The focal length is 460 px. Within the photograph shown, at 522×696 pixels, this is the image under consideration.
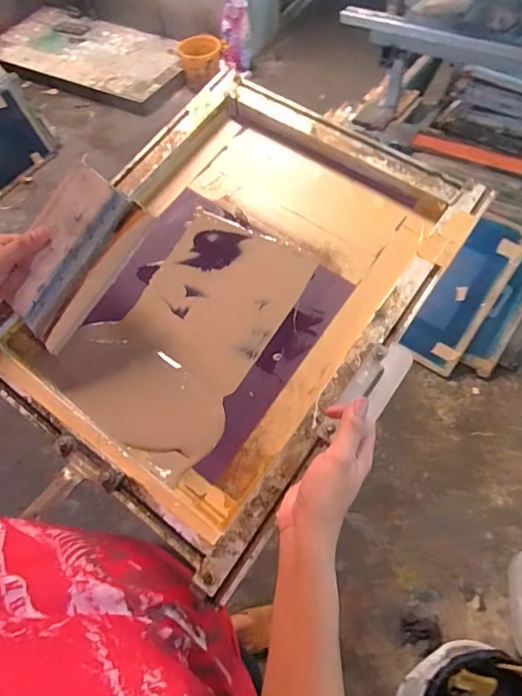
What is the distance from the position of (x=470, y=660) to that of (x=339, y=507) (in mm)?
806

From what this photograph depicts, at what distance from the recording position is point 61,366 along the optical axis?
539 millimetres

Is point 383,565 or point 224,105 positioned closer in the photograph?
point 224,105

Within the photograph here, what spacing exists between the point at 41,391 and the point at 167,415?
0.137 metres

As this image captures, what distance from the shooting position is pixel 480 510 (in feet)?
4.537

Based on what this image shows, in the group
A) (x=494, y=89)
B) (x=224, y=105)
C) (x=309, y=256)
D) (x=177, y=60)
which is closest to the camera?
(x=309, y=256)

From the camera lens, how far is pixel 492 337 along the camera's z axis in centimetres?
153.2

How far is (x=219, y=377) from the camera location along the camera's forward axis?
1.718ft

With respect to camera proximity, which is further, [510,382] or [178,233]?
[510,382]

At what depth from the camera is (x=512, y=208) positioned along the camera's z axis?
1414 mm

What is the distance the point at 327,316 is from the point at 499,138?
1603 mm

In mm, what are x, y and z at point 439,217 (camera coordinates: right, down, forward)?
(219, -160, 557)

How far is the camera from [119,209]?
48.1 cm

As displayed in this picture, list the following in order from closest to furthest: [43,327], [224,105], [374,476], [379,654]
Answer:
1. [43,327]
2. [224,105]
3. [379,654]
4. [374,476]

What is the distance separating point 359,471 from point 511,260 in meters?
1.285

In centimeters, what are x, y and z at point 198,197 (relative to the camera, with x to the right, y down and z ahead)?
(-8.5, -20.3, 60.9)

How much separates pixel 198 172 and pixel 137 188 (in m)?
0.086

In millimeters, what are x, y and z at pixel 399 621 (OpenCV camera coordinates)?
(370, 730, 1255)

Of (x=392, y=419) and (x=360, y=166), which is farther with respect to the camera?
(x=392, y=419)

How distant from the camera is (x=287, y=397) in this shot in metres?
0.510

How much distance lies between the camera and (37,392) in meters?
0.497

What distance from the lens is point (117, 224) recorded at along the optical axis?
1.588ft

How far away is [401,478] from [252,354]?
43.67 inches
